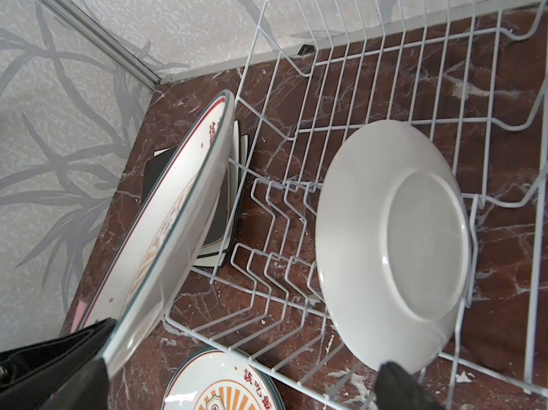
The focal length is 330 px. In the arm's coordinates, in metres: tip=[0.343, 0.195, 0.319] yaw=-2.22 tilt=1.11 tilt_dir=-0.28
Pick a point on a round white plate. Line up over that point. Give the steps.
Round white plate: at (393, 232)
Spot straight below the gripper: (424, 384)
Error right in the image ≈ 0.026 m (as if seen from straight overhead; perspective puts the point's pixel left of the landing spot)
Error up in the image ≈ 0.094 m
Image right, in the arm's axes = (cos(yaw), sin(yaw)) = (cos(-2.22), sin(-2.22)) = (-0.605, -0.797)
Image up, in the arm's axes = (-sin(yaw), cos(yaw)) = (0.797, -0.605)
Move = error right · image right + error up · image up = 0.026 · (-0.605, -0.797) + 0.094 · (0.797, -0.605) = (0.059, -0.078) m
New position = tip + move = (0.343, 0.195) + (0.059, -0.078) = (0.402, 0.117) m
Length of the move = √(0.059² + (-0.078)²) = 0.098 m
Lined up before moving (within 0.02 m)? 0.098 ≥ 0.02, so no
